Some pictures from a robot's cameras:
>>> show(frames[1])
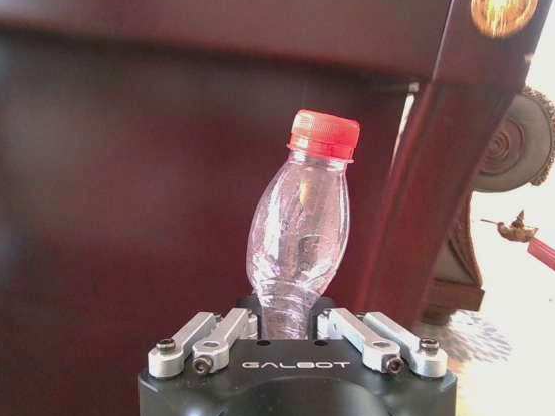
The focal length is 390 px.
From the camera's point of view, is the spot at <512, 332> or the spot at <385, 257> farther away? spot at <512, 332>
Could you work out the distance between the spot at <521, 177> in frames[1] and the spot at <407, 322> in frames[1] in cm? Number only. 83.6
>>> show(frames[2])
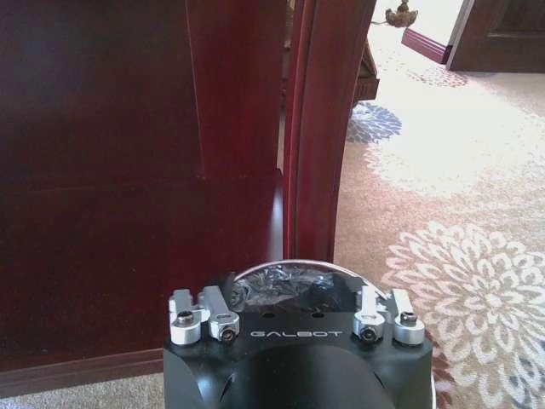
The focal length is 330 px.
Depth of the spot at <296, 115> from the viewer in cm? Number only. 37.7
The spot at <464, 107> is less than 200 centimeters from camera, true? Yes
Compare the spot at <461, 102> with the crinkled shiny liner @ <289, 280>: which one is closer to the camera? crinkled shiny liner @ <289, 280>
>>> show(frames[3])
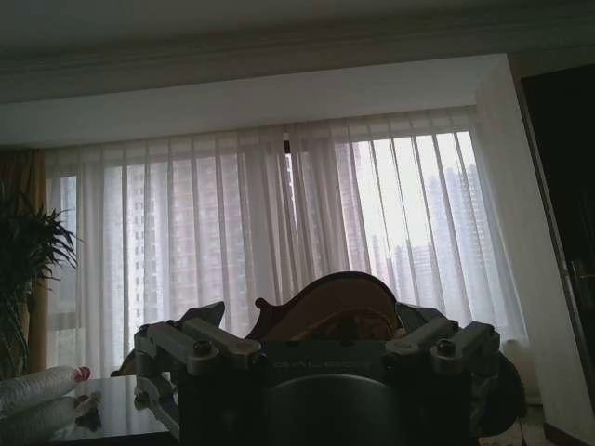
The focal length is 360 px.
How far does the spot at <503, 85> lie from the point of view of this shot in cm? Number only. 216.1
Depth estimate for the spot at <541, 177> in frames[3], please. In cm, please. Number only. 189.0
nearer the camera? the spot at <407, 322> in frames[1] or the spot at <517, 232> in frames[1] spot at <407, 322> in frames[1]
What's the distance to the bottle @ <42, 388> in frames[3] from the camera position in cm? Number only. 68.5
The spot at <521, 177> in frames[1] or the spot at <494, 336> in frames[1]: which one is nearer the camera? spot at <521, 177> in frames[1]
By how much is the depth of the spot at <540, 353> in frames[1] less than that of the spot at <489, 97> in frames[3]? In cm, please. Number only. 111.8
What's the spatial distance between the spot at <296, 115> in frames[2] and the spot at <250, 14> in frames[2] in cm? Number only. 36.6
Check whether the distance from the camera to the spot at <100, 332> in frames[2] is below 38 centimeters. No
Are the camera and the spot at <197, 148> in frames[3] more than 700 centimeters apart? No
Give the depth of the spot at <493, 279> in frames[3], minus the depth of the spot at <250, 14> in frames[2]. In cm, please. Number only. 212.9
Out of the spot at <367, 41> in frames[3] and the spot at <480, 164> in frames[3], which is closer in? spot at <367, 41> in frames[3]
